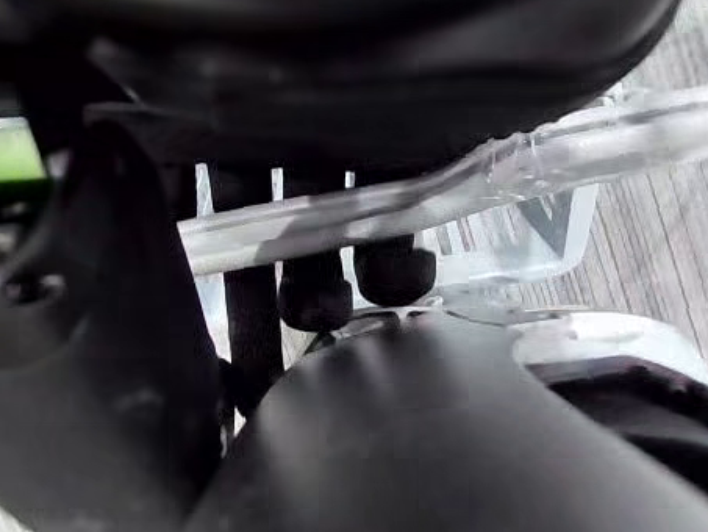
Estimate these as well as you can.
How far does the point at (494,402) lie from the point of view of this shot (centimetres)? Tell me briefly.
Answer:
The point at (494,402) is at a depth of 6.5 cm.
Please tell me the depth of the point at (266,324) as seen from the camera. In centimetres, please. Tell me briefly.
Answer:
The z-distance from the camera to the point at (266,324) is 10.8 cm.
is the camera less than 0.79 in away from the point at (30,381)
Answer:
no
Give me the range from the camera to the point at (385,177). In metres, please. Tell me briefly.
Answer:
The point at (385,177) sits 0.092 m from the camera.
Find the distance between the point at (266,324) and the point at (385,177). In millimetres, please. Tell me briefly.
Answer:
The distance from the point at (266,324) to the point at (385,177) is 43 mm.
